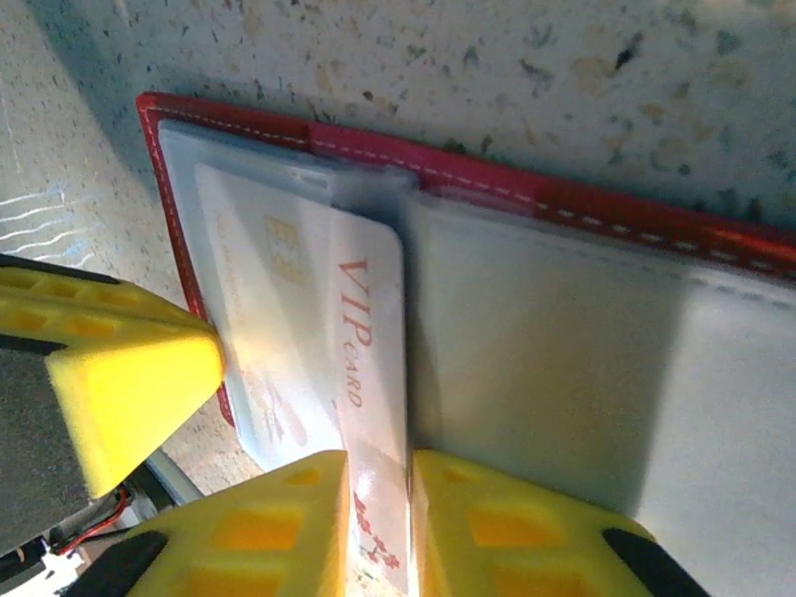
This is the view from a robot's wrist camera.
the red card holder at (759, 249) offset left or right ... 3.5 centimetres to the right
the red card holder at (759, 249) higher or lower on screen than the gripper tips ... higher
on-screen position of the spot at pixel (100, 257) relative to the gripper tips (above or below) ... above
